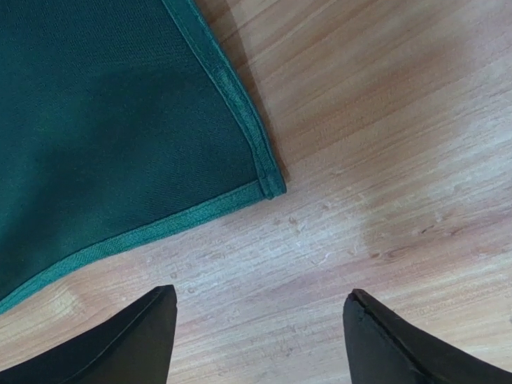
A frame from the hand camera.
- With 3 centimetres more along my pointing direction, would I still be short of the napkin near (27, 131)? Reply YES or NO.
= YES
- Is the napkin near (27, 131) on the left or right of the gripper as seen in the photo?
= left
